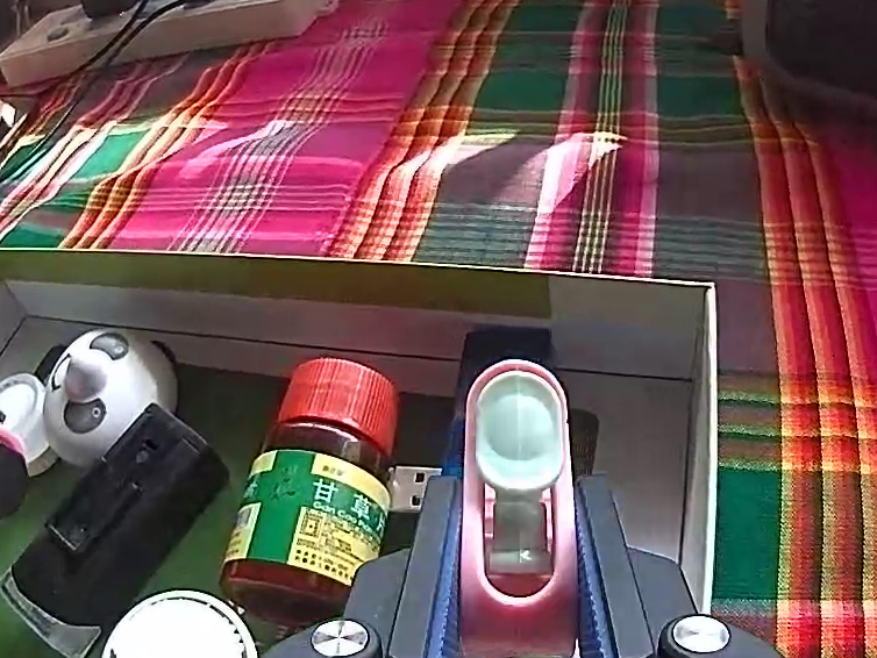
Width-wise, the pink clip @ column 522, row 517 comes in at 1.7 centimeters.
Seen from the camera, the pink clip @ column 522, row 517 lies at a depth of 10.7 centimeters.
